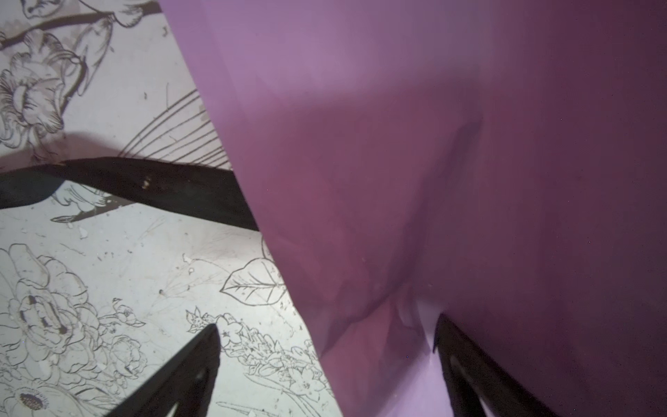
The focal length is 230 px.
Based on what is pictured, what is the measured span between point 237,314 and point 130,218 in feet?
0.263

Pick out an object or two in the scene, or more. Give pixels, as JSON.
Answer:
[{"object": "bouquet", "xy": [397, 180]}]

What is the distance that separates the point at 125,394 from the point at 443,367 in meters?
0.212

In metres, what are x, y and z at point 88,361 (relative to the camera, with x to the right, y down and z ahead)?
(-0.172, 0.100, 0.163)

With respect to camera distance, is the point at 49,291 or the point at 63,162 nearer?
the point at 63,162

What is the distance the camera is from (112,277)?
14.3cm

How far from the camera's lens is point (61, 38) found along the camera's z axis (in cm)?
11.6

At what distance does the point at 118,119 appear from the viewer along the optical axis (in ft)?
0.395

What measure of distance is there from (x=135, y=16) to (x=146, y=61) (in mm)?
19

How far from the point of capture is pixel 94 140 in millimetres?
125

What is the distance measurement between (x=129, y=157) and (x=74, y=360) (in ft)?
0.502

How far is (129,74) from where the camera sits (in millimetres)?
114

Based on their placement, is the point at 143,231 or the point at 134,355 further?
the point at 134,355

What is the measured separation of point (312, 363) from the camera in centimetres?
13.3

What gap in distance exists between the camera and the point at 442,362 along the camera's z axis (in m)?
0.095

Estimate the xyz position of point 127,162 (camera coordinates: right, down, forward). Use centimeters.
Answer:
(-11.2, -2.4, 12.4)

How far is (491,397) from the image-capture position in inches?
2.66
